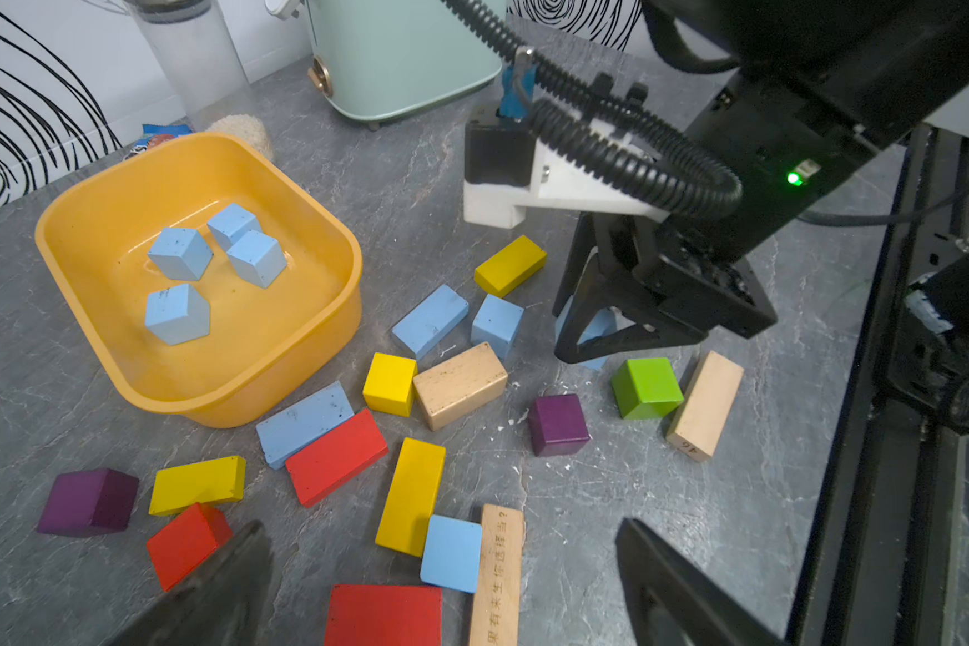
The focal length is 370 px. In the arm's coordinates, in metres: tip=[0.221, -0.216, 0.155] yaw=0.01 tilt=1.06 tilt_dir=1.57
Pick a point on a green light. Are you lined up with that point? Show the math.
Green light: pixel (793, 178)
Spot straight below the gripper: (437, 555)
Offset right in the picture ~ 0.128 m
Offset up in the picture ~ 0.104 m
Picture right, in the arm's axes = (cos(yaw), sin(yaw)) = (cos(0.01), sin(0.01)) = (1.000, 0.010)
Picture up, in the arm's axes = (-sin(yaw), cos(yaw)) = (-0.010, 1.000)
Move = offset right * picture right + offset up * picture up = 0.128 * (1.000, 0.010) + 0.104 * (-0.010, 1.000) = (0.127, 0.105) m
New position = tip + move = (0.221, -0.216) + (0.127, 0.105) = (0.348, -0.111) m
Distance to move = sqrt(0.127**2 + 0.105**2) = 0.165 m
Lined up (within 0.02 m)? 0.165 >= 0.02, so no
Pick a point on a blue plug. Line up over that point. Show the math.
Blue plug: pixel (515, 90)
Spot straight below the gripper: (437, 555)
Offset right in the picture ~ 0.028 m
Offset up in the picture ~ 0.142 m
Picture right, in the arm's axes = (cos(yaw), sin(yaw)) = (cos(0.01), sin(0.01)) = (1.000, 0.010)
Picture up, in the arm's axes = (-sin(yaw), cos(yaw)) = (-0.010, 1.000)
Move = offset right * picture right + offset up * picture up = 0.028 * (1.000, 0.010) + 0.142 * (-0.010, 1.000) = (0.027, 0.142) m
New position = tip + move = (0.221, -0.216) + (0.027, 0.142) = (0.248, -0.074) m
Distance to move = sqrt(0.027**2 + 0.142**2) = 0.145 m
Lined up before moving (within 0.02 m)? 0.145 >= 0.02, so no
